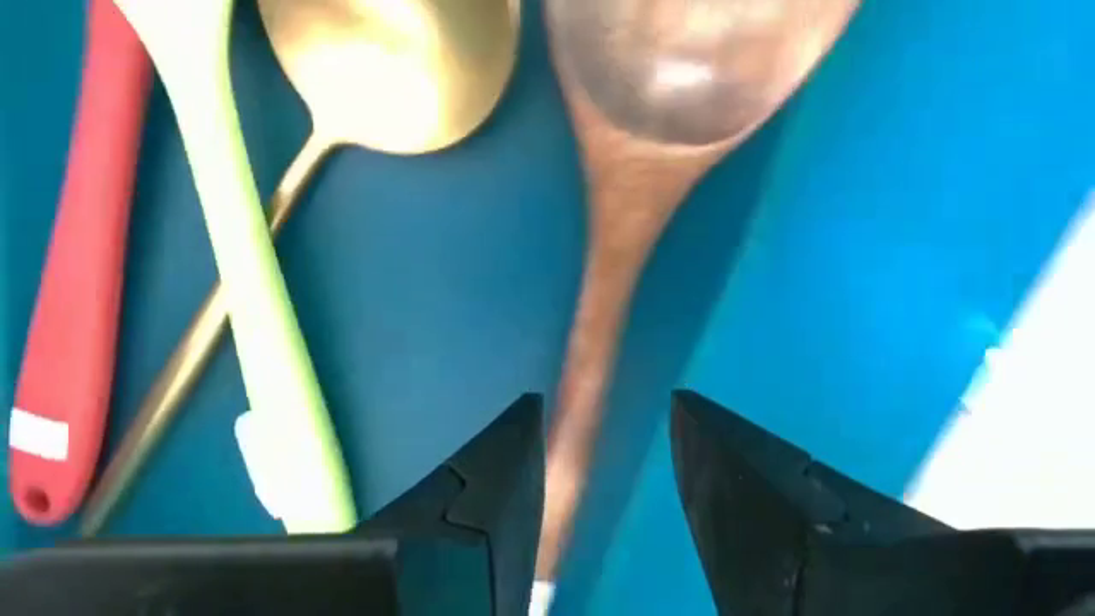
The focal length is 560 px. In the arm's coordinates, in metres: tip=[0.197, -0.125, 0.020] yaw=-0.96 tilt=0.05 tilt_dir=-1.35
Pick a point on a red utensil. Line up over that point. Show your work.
Red utensil: pixel (77, 257)
Where the gripper would land: (591, 361)
Gap right in the picture ≈ -0.119 m
Gap up in the picture ≈ 0.024 m
Picture right, in the arm's axes = (cos(yaw), sin(yaw)) = (cos(-0.96), sin(-0.96)) = (0.574, -0.819)
Picture up, in the arm's axes = (-sin(yaw), cos(yaw)) = (0.819, 0.574)
Move = gap right × picture right + gap up × picture up = -0.119 × (0.574, -0.819) + 0.024 × (0.819, 0.574) = (-0.049, 0.111) m
Goal = tip + move = (0.197, -0.125) + (-0.049, 0.111) = (0.148, -0.014) m
Distance to move = √((-0.049)² + 0.111²) = 0.121 m
Lined up before the move (within 0.02 m)? 0.121 ≥ 0.02, so no
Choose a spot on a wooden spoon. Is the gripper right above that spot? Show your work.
Wooden spoon: pixel (659, 154)
Where the gripper would land: (591, 361)
Gap right in the picture ≈ 0.013 m
Gap up in the picture ≈ 0.047 m
Picture right, in the arm's axes = (cos(yaw), sin(yaw)) = (cos(-0.96), sin(-0.96)) = (0.574, -0.819)
Picture up, in the arm's axes = (-sin(yaw), cos(yaw)) = (0.819, 0.574)
Move = gap right × picture right + gap up × picture up = 0.013 × (0.574, -0.819) + 0.047 × (0.819, 0.574) = (0.046, 0.016) m
Goal = tip + move = (0.197, -0.125) + (0.046, 0.016) = (0.243, -0.109) m
Distance to move = √(0.046² + 0.016²) = 0.049 m
Lined up (within 0.02 m)? 0.049 ≥ 0.02, so no
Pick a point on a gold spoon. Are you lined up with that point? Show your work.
Gold spoon: pixel (368, 86)
Where the gripper would land: (591, 361)
Gap right in the picture ≈ -0.047 m
Gap up in the picture ≈ 0.060 m
Picture right, in the arm's axes = (cos(yaw), sin(yaw)) = (cos(-0.96), sin(-0.96)) = (0.574, -0.819)
Picture up, in the arm's axes = (-sin(yaw), cos(yaw)) = (0.819, 0.574)
Move = gap right × picture right + gap up × picture up = -0.047 × (0.574, -0.819) + 0.060 × (0.819, 0.574) = (0.022, 0.073) m
Goal = tip + move = (0.197, -0.125) + (0.022, 0.073) = (0.219, -0.052) m
Distance to move = √(0.022² + 0.073²) = 0.076 m
Lined up (within 0.02 m)? 0.076 ≥ 0.02, so no
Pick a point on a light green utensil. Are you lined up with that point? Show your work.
Light green utensil: pixel (240, 274)
Where the gripper would land: (591, 361)
Gap right in the picture ≈ -0.076 m
Gap up in the picture ≈ 0.023 m
Picture right, in the arm's axes = (cos(yaw), sin(yaw)) = (cos(-0.96), sin(-0.96)) = (0.574, -0.819)
Picture up, in the arm's axes = (-sin(yaw), cos(yaw)) = (0.819, 0.574)
Move = gap right × picture right + gap up × picture up = -0.076 × (0.574, -0.819) + 0.023 × (0.819, 0.574) = (-0.025, 0.075) m
Goal = tip + move = (0.197, -0.125) + (-0.025, 0.075) = (0.172, -0.050) m
Distance to move = √((-0.025)² + 0.075²) = 0.079 m
Lined up (within 0.02 m)? 0.079 ≥ 0.02, so no
